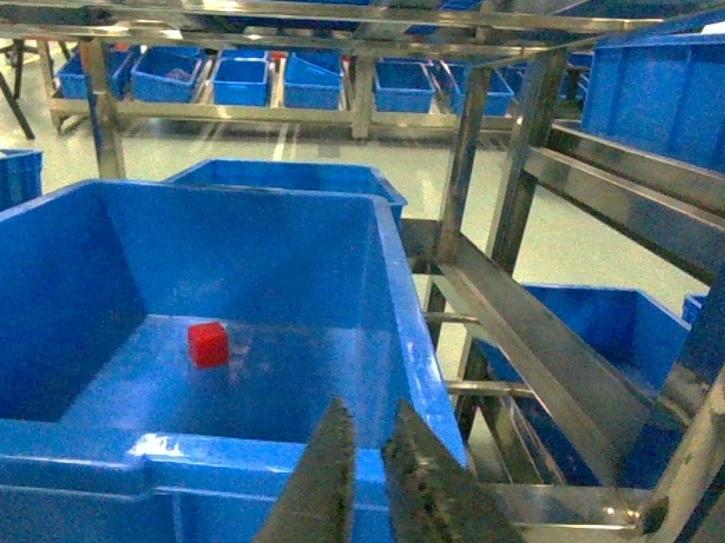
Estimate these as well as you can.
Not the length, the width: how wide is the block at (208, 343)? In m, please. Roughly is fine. 0.04 m.
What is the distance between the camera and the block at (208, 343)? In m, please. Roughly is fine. 0.58 m.
